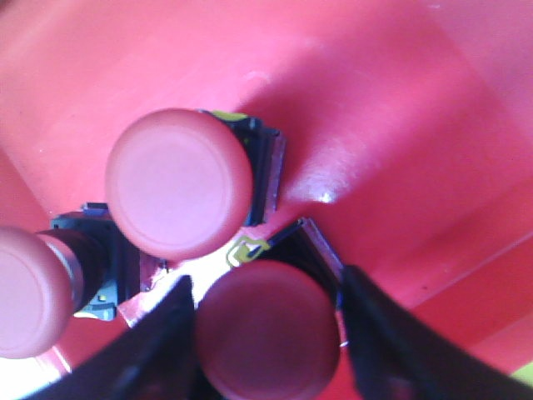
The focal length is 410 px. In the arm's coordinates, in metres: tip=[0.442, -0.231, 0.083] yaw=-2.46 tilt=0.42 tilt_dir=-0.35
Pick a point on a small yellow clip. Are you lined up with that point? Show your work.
Small yellow clip: pixel (243, 247)
Going straight down, the gripper lands at: (271, 302)
Gap right in the picture: about -0.025 m
Gap up in the picture: about 0.007 m
Picture right, in the arm's axes = (cos(yaw), sin(yaw)) = (cos(-2.46), sin(-2.46)) = (-0.777, -0.630)
Picture up, in the arm's axes = (-sin(yaw), cos(yaw)) = (0.630, -0.777)
Move = gap right * picture right + gap up * picture up = -0.025 * (-0.777, -0.630) + 0.007 * (0.630, -0.777) = (0.024, 0.010) m
Goal = tip + move = (0.442, -0.231) + (0.024, 0.010) = (0.466, -0.221) m
Distance to move = sqrt(0.024^2 + 0.010^2) = 0.026 m
Lined up (within 0.02 m)? 0.026 >= 0.02, so no
